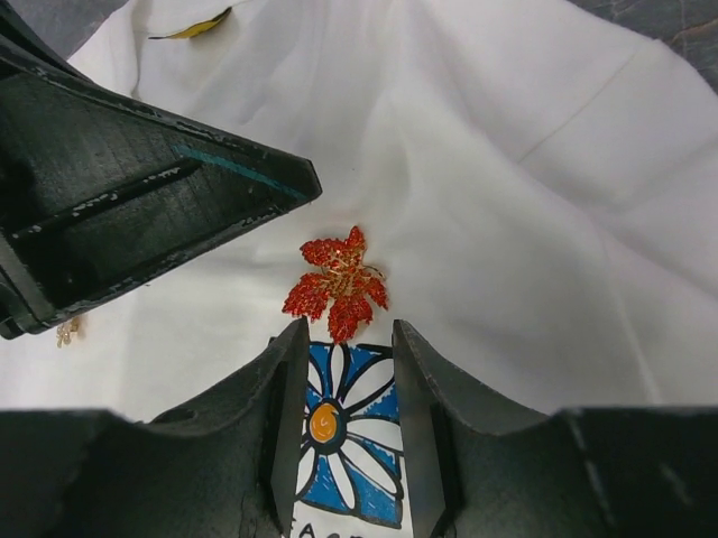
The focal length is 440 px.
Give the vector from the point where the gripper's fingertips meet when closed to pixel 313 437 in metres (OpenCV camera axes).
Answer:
(-0.016, 0.049, 0.034)

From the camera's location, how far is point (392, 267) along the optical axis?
0.168 meters

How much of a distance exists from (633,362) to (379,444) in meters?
0.091

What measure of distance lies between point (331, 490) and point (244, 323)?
0.084 metres

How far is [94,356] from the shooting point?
279mm

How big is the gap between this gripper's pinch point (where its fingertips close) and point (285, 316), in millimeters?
57

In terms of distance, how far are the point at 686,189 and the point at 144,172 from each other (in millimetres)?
149

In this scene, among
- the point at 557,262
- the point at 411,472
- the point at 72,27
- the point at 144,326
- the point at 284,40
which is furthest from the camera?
the point at 72,27

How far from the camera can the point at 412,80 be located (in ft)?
0.520

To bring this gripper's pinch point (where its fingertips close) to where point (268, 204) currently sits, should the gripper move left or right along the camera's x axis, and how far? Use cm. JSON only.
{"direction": "left", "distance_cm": 2.5}

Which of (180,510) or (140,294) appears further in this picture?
(140,294)

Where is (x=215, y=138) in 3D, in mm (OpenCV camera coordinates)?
(-40, -37, 123)

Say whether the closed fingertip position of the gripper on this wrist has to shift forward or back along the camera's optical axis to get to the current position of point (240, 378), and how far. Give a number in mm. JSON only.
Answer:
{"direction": "back", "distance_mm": 54}

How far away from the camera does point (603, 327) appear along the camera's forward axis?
0.126 m

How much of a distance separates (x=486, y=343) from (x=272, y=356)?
75 millimetres

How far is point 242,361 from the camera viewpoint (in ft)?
0.685

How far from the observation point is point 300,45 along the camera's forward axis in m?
0.207

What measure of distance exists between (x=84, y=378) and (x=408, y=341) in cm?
25.7

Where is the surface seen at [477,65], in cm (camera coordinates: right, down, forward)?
(4.2, -7.2, 15.3)

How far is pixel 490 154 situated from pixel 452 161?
1.4 centimetres

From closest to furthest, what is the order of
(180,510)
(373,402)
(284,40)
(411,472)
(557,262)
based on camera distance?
(180,510), (411,472), (557,262), (373,402), (284,40)

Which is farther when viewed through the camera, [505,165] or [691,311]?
[505,165]

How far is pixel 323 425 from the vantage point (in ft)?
0.591

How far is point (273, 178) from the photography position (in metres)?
0.130

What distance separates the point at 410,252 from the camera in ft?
0.536

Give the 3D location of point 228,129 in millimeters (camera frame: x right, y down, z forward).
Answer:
(-67, -74, 229)
